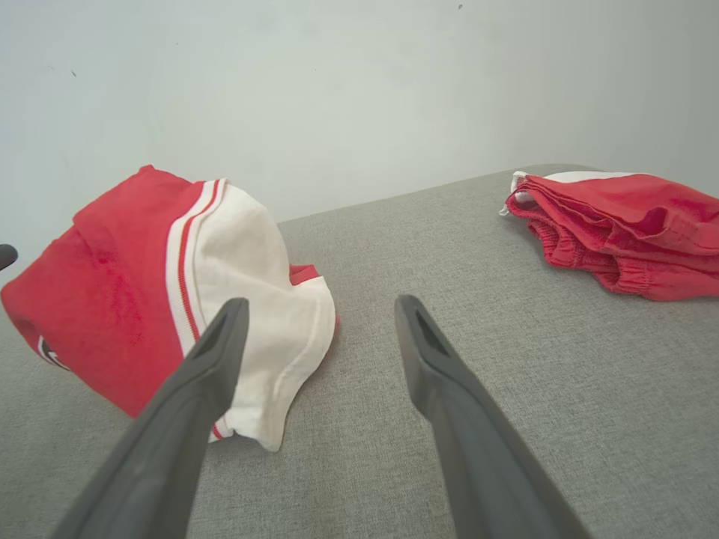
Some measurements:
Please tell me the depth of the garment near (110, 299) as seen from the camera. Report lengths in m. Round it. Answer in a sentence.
The scene depth at the garment near (110, 299) is 0.18 metres.

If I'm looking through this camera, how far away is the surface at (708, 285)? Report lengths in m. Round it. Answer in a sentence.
In camera coordinates, the surface at (708, 285) has a depth of 0.23 metres.

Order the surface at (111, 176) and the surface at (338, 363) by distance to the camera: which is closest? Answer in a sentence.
Looking at the surface at (111, 176) and the surface at (338, 363), the camera sits closer to the surface at (338, 363).

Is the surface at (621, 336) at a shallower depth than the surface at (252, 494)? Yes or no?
no

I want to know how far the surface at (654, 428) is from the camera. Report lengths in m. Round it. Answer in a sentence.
The surface at (654, 428) has a depth from the camera of 0.17 metres.

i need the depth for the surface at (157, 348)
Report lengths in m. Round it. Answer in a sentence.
The distance from the camera to the surface at (157, 348) is 0.18 metres.

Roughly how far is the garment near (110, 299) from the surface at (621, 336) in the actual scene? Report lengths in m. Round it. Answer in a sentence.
In the real scene, the garment near (110, 299) and the surface at (621, 336) are separated by 0.29 metres, point to point.

